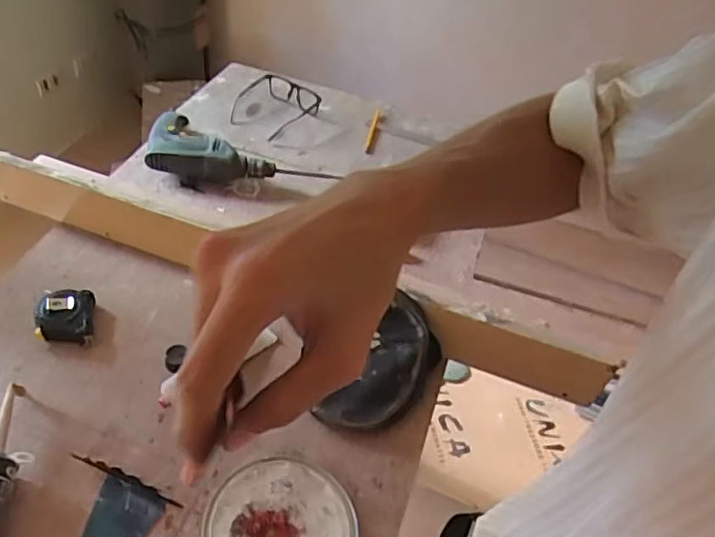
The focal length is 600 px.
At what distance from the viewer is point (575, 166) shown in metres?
0.394

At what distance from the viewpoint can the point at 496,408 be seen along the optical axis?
5.139 ft

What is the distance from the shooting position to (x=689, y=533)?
0.273 meters

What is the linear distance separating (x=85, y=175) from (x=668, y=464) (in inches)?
34.83

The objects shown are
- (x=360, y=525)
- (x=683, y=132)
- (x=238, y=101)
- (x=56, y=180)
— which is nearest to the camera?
(x=683, y=132)

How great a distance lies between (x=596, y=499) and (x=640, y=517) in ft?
0.116

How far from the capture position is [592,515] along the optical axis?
0.330 metres

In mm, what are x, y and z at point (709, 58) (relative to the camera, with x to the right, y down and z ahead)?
(170, -103, 315)

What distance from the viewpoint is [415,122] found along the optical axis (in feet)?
3.831

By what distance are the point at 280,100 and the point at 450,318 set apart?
61.5cm

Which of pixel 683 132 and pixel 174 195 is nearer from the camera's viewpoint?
pixel 683 132

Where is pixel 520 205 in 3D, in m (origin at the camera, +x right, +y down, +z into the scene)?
(0.101, -0.040, 0.391)

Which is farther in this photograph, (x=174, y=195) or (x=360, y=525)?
(x=174, y=195)

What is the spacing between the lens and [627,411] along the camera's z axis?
32.0cm

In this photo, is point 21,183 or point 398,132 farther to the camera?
point 398,132

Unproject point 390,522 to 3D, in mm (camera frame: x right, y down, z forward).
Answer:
(32, 261, 619)

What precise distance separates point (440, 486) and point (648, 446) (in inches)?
47.36

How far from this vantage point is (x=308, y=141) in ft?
3.502

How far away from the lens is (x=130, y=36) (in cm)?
207.6

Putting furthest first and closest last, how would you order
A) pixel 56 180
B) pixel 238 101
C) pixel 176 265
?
1. pixel 238 101
2. pixel 176 265
3. pixel 56 180

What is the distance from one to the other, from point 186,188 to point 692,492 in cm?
80.1

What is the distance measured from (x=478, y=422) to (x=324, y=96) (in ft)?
2.946

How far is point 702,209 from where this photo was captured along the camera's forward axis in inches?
13.07
